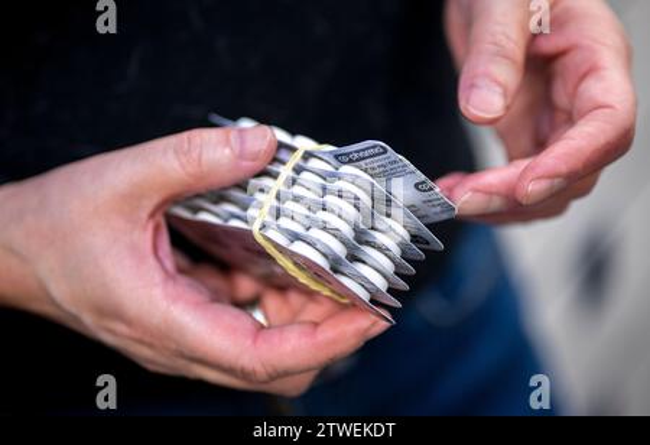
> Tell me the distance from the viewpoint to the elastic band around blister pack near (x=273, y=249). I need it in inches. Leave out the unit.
15.4
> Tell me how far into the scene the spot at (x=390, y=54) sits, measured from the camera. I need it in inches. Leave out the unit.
20.8
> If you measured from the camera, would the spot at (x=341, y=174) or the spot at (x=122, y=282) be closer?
spot at (x=341, y=174)
